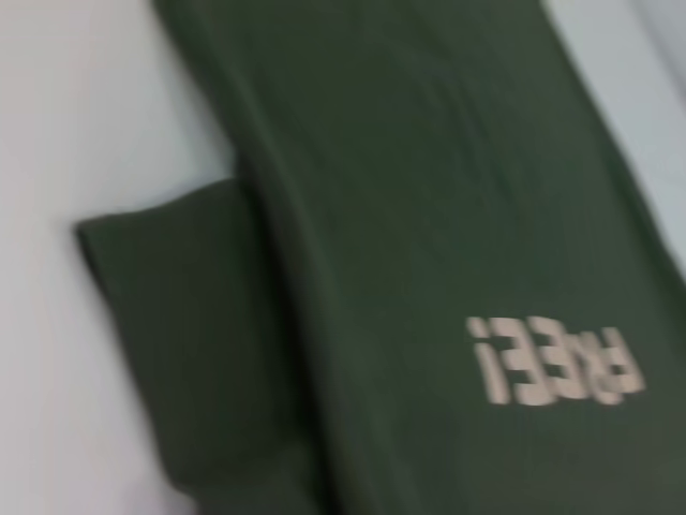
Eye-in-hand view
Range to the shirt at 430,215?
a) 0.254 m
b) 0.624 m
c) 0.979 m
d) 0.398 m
d
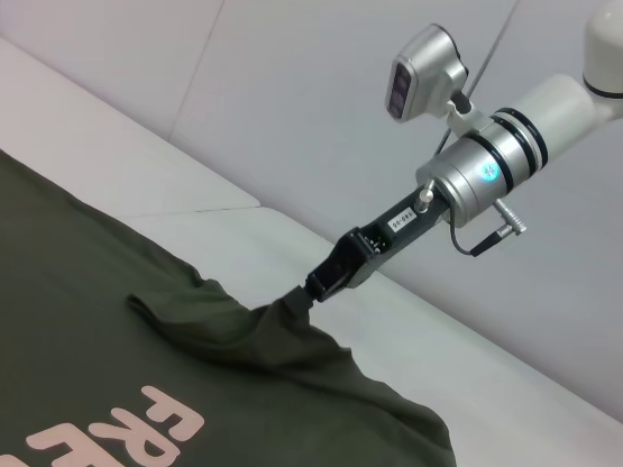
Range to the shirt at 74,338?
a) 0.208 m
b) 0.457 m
b
